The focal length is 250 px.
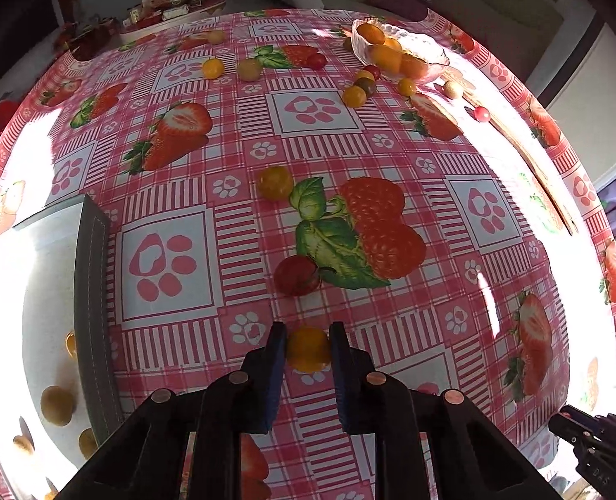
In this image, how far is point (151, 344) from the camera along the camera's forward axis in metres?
0.119

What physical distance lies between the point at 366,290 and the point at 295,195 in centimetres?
7.5

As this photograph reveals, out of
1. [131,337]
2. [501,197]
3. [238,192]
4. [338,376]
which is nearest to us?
[338,376]

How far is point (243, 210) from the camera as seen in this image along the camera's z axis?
156 mm

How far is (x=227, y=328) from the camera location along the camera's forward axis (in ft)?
0.422

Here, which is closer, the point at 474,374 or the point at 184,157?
the point at 474,374

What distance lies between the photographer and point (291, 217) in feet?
0.516

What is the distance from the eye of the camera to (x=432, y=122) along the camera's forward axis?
21.6 cm

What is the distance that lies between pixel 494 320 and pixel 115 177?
0.314 m

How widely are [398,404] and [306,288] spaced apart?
0.250ft

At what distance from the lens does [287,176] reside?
0.150 m

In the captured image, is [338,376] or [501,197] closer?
[338,376]

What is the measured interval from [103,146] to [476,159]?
366 millimetres

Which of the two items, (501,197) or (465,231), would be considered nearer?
(465,231)

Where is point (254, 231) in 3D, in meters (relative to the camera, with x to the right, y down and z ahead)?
(-0.032, -0.011, 0.152)

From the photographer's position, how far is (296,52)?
0.815ft

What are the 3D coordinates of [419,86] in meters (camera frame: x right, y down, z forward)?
(0.137, -0.205, 0.246)

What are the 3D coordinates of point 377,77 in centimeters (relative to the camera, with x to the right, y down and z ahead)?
(7.5, -18.9, 22.4)

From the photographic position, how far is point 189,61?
23.0 cm

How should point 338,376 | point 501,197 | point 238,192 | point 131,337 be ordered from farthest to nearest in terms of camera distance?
1. point 501,197
2. point 238,192
3. point 131,337
4. point 338,376

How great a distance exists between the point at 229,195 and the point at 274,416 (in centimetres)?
13.3

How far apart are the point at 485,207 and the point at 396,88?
166 millimetres

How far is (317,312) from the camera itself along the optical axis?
0.137 metres
